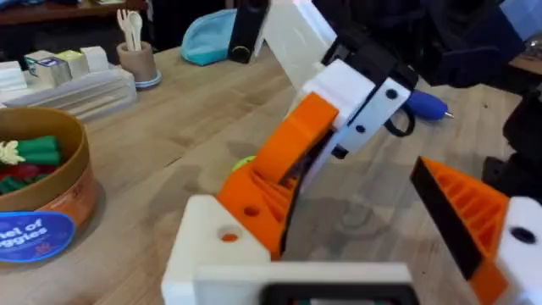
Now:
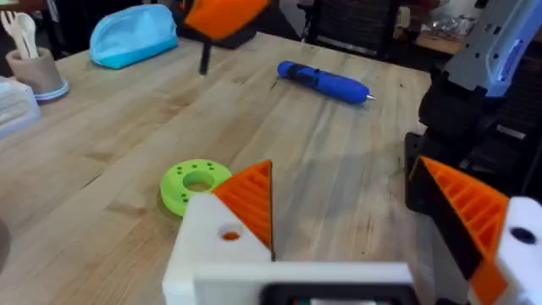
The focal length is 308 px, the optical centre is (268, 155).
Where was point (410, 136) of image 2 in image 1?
[490, 161]
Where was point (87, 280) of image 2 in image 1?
[162, 246]
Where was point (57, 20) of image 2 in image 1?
[151, 19]
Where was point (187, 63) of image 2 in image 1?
[265, 65]
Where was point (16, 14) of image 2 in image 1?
[129, 12]
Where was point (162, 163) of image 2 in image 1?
[233, 155]
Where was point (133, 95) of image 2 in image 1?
[213, 90]
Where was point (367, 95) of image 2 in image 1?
[446, 112]
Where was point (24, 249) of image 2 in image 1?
[116, 211]
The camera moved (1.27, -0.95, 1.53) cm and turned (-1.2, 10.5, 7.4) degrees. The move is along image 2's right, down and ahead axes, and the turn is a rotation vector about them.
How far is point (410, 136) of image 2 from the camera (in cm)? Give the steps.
Match in image 1: (490, 161)
Lens distortion: small
Corrected for the turn = (490, 161) rotated by (1.2, -10.5, -7.4) degrees = (412, 132)
Shift in y = 132 − 136 = -4 px, too small to triangulate
Depth by eye ≈ 53.8 cm
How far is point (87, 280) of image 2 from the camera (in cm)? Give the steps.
Match in image 1: (162, 246)
Lens distortion: small
Corrected for the turn = (162, 246) rotated by (1.2, -10.5, -7.4) degrees = (109, 264)
Shift in x = 109 − 87 = 22 px
Pixels from centre = 109 − 268 = -159 px
Depth = (focal length × move right − pixels from centre × move ahead) / shift = (308 × 1.27 − (-159) × 1.53) / 22 = (391.16 − (-243.27)) / 22 = 634.43 / 22 = 28.8 cm
